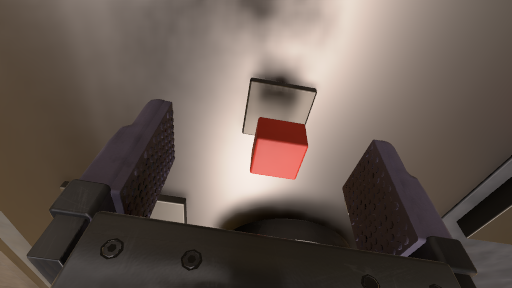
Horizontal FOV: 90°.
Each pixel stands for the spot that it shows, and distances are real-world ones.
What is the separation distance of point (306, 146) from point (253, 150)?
0.040 m

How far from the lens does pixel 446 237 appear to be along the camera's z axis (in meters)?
0.085

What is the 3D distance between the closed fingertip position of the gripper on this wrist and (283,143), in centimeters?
5.3

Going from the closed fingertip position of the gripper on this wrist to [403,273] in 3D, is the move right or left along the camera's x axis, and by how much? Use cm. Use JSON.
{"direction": "right", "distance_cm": 3.2}

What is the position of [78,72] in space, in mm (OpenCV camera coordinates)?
(-161, -65, 232)

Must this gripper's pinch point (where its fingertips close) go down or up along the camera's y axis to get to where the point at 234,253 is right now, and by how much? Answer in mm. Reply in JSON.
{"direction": "down", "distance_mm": 23}

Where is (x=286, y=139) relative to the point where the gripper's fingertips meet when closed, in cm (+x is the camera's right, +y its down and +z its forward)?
(1.6, -0.6, 5.3)

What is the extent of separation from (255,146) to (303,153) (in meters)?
0.035

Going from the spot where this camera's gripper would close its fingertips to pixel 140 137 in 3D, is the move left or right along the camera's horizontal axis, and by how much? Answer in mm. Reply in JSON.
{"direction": "left", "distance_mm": 48}

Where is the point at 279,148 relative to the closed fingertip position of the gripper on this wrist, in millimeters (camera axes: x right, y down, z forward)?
(11, 0, 54)

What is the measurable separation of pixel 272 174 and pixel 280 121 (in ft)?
0.139

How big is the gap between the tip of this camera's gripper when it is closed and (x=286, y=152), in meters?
0.058

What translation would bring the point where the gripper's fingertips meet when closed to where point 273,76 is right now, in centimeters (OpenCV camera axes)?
(0.9, -6.2, 9.3)

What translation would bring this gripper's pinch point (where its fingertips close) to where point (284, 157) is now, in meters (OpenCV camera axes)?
(0.015, 0.007, 0.059)

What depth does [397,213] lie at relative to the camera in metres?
0.096

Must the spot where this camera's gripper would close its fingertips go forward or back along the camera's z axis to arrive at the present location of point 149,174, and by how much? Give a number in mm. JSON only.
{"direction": "back", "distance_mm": 31}

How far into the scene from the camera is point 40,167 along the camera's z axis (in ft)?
1.054

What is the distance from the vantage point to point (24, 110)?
264 mm

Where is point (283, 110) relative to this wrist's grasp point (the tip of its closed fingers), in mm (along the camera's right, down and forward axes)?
(20, -34, 106)

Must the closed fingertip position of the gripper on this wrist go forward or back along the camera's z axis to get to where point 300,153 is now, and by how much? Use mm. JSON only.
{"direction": "forward", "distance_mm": 56}
